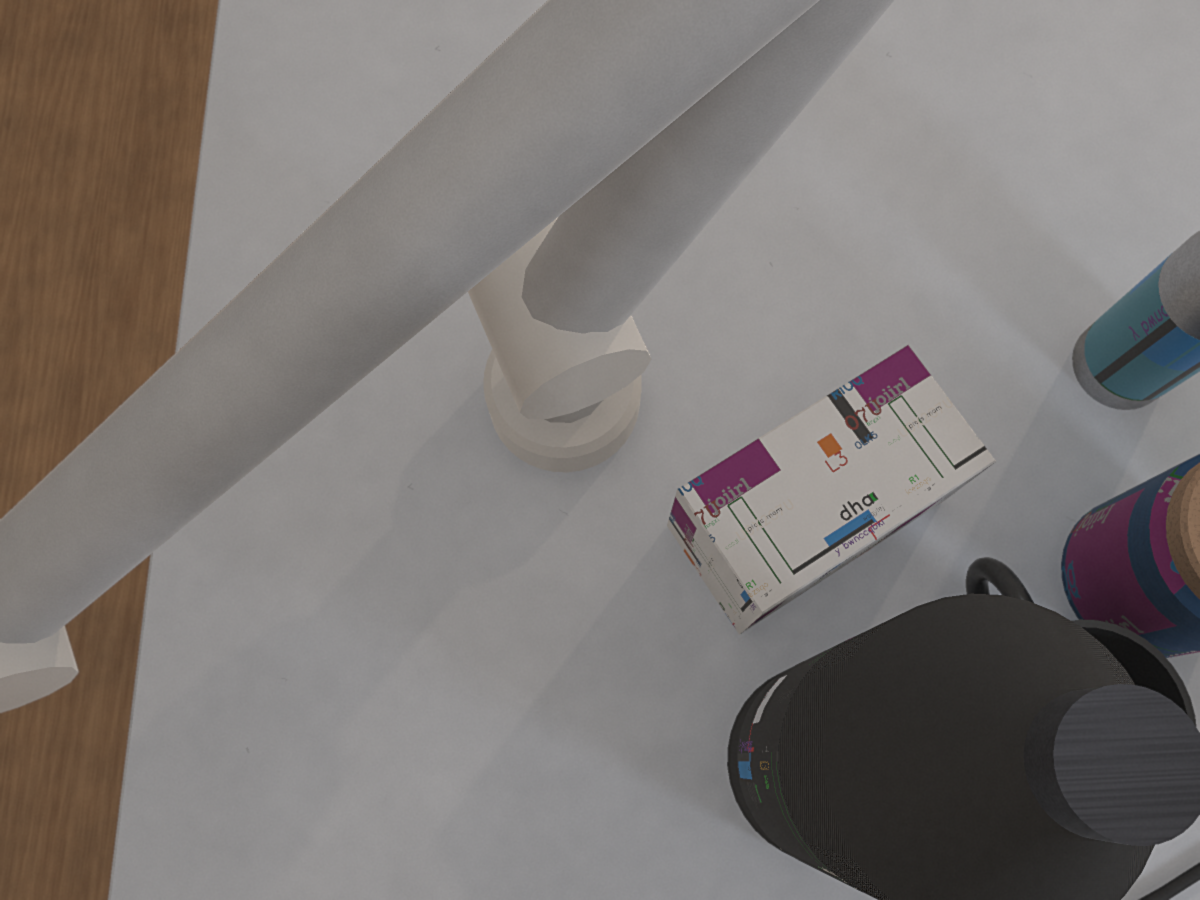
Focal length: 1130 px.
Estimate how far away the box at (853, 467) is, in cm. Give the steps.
True span ≈ 13.5 cm
Edges: (696, 570), (951, 403)
Span in the image = √((951 − 696)² + (570 − 403)²) = 305 px
Depth = focal length × true span / span in the image = 1130 × 13.5 / 305 = 50.0 cm
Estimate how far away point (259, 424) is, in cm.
34.5
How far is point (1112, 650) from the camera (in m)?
0.479
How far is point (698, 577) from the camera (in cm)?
53.9
